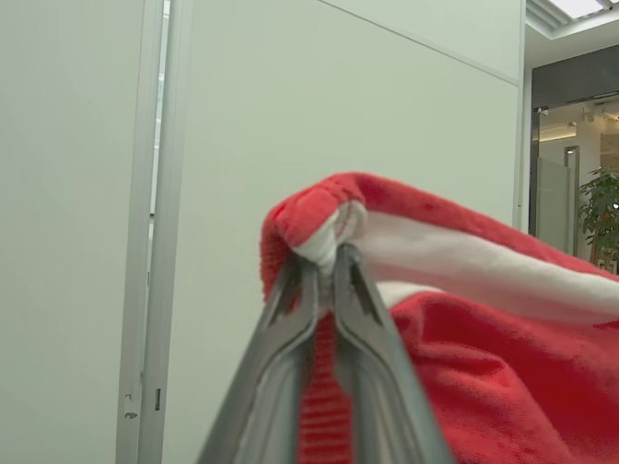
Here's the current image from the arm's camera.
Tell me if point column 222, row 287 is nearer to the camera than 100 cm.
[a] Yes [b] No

[a] Yes

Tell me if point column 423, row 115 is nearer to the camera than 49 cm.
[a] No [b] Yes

[a] No

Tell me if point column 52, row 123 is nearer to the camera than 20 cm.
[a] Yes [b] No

[b] No

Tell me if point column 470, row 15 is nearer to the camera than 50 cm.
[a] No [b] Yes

[a] No

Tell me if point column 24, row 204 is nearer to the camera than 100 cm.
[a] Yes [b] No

[a] Yes

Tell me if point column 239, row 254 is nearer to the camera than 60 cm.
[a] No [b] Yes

[a] No

